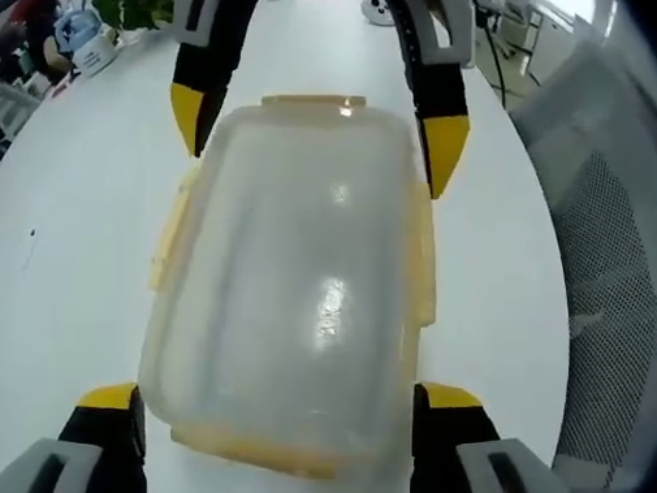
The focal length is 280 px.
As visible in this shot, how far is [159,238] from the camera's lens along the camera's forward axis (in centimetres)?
19.0

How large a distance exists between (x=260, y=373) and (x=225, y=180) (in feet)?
0.344

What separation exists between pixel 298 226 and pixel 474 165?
18.0 cm

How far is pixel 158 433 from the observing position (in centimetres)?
12.8

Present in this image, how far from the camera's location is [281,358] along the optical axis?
0.111 m

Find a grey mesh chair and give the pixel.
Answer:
(608, 269)

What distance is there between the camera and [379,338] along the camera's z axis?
0.116 meters

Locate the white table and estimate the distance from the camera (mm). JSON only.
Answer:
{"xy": [73, 232], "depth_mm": 198}

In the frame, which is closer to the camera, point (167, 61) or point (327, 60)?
point (327, 60)

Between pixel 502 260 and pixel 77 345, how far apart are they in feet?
1.160

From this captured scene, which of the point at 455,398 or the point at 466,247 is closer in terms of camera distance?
the point at 455,398

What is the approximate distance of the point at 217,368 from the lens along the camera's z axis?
0.353ft

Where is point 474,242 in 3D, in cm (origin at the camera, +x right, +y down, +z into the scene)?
(10.9, -0.4, 18.6)

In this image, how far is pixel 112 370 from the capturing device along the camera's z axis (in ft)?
0.475

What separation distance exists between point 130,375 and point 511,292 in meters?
0.285

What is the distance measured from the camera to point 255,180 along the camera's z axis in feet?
0.477

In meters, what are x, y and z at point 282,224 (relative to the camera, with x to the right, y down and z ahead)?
(-0.023, -0.011, 0.136)

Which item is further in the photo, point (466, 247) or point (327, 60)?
point (327, 60)

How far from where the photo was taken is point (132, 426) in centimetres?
5.4

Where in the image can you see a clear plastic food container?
(295,282)
